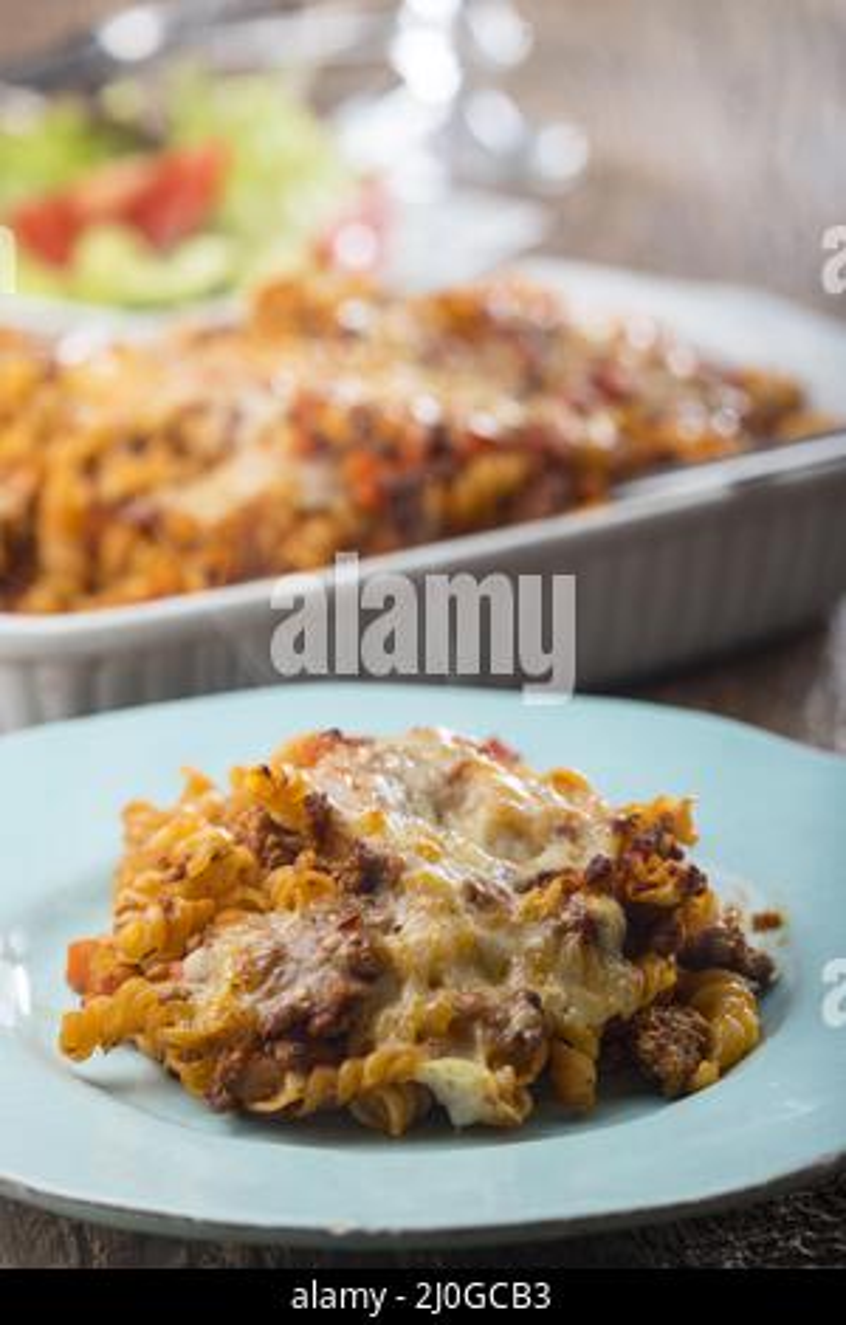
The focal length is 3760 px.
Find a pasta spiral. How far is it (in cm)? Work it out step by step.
Position in the image: (723, 1019)
Endpoints: (717, 968), (728, 1069)
Apparent size = √((728 − 717)² + (1069 − 968)²) = 102 px
Physical size ≈ 2.0 cm
Distance = focal length × physical size ÷ apparent size = 3760 × 2.0 ÷ 102 = 73.7 cm
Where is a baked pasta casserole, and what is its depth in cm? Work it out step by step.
Position in the image: (413, 940)
Endpoints: (74, 945), (768, 957)
Apparent size = √((768 − 74)² + (957 − 945)²) = 694 px
Physical size ≈ 13.5 cm
Distance = focal length × physical size ÷ apparent size = 3760 × 13.5 ÷ 694 = 73.1 cm
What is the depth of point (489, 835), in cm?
74.6
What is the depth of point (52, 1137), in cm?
69.2
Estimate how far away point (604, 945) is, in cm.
72.6
